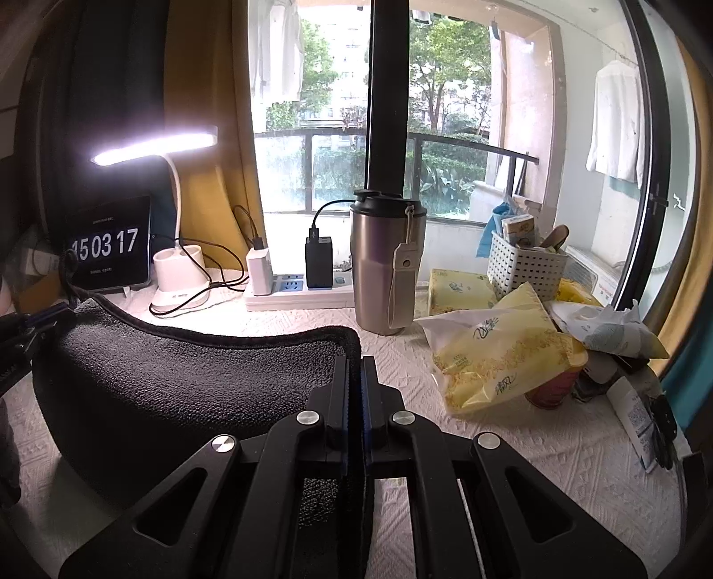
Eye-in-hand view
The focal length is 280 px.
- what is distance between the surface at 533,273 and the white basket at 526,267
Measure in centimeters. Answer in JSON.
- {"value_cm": 1.5}
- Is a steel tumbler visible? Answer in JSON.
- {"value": true}
